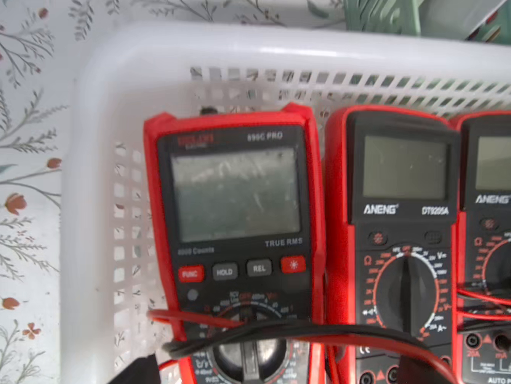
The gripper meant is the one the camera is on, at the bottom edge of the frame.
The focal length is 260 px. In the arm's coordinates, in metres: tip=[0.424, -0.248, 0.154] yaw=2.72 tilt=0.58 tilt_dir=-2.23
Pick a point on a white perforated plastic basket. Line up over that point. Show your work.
White perforated plastic basket: pixel (172, 67)
Where the gripper would land: (265, 341)
Error right in the image ≈ -0.049 m
Error up in the image ≈ 0.132 m
Image right, in the arm's axes = (cos(yaw), sin(yaw)) = (cos(2.72), sin(2.72)) = (-0.912, 0.409)
Image up, in the arm's axes = (-sin(yaw), cos(yaw)) = (-0.409, -0.912)
Move = error right × image right + error up × image up = -0.049 × (-0.912, 0.409) + 0.132 × (-0.409, -0.912) = (-0.009, -0.140) m
Goal = tip + move = (0.424, -0.248) + (-0.009, -0.140) = (0.415, -0.388) m
Distance to move = √((-0.009)² + (-0.140)²) = 0.140 m
Lined up before moving (within 0.02 m)? 0.140 ≥ 0.02, so no
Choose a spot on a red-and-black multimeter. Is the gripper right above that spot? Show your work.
Red-and-black multimeter: pixel (233, 168)
Where the gripper would land: (265, 341)
Error right in the image ≈ -0.016 m
Error up in the image ≈ 0.075 m
Image right, in the arm's axes = (cos(yaw), sin(yaw)) = (cos(2.72), sin(2.72)) = (-0.912, 0.409)
Image up, in the arm's axes = (-sin(yaw), cos(yaw)) = (-0.409, -0.912)
Move = error right × image right + error up × image up = -0.016 × (-0.912, 0.409) + 0.075 × (-0.409, -0.912) = (-0.016, -0.075) m
Goal = tip + move = (0.424, -0.248) + (-0.016, -0.075) = (0.408, -0.323) m
Distance to move = √((-0.016)² + (-0.075)²) = 0.077 m
Lined up (within 0.02 m)? 0.077 ≥ 0.02, so no
